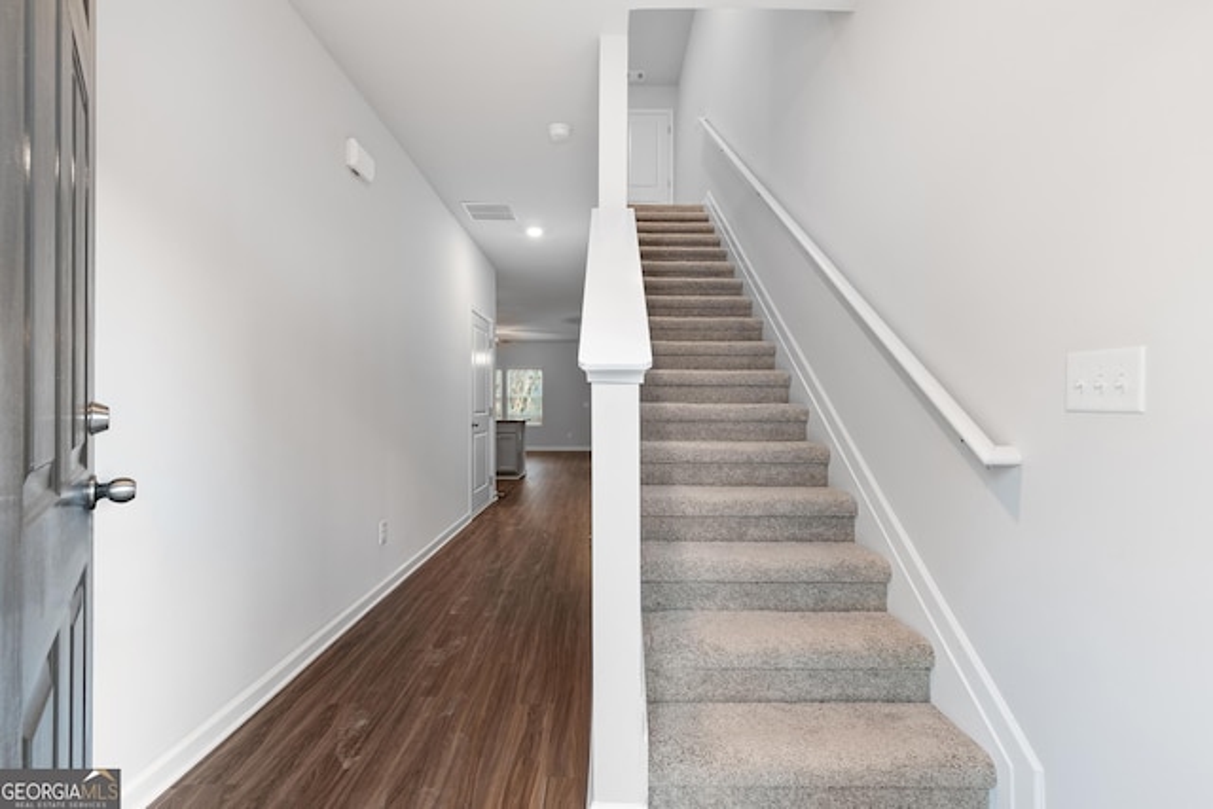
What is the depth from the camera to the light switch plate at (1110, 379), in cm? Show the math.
Edges: (1065, 379), (1146, 379)
Actual size across the line of sight ≈ 15.6 cm
Size in the image = 1146 - 1065 = 81 px
Focal length ≈ 550 px
Depth = focal length × actual size / size in the image = 550 × 15.6 / 81 = 105.9 cm
